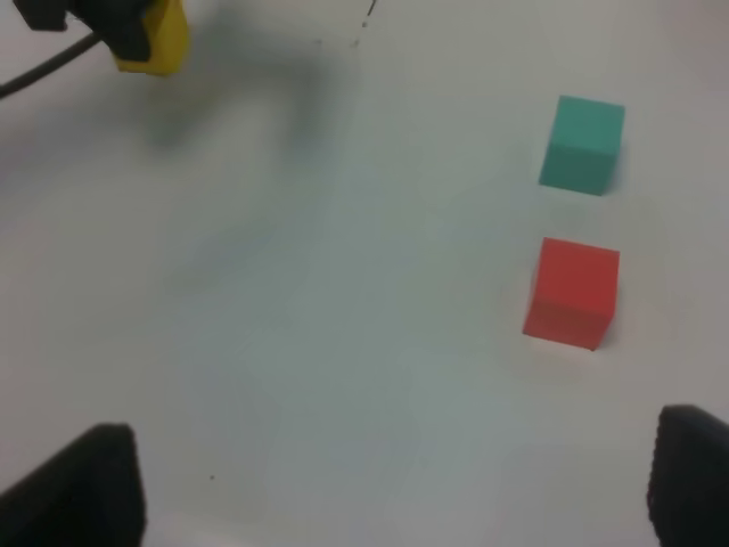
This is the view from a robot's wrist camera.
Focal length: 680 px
red block visible	True.
pixel of the teal block	581,144
